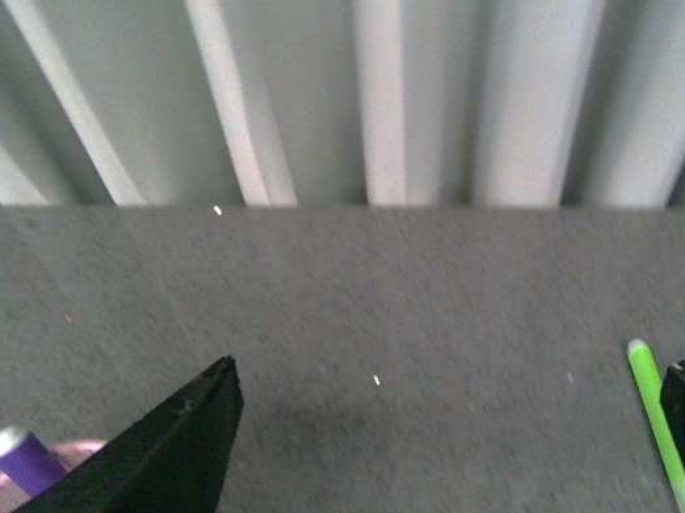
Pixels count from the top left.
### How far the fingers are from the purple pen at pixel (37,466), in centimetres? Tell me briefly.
From the fingertips, the distance to the purple pen at pixel (37,466) comes to 21.1 centimetres.

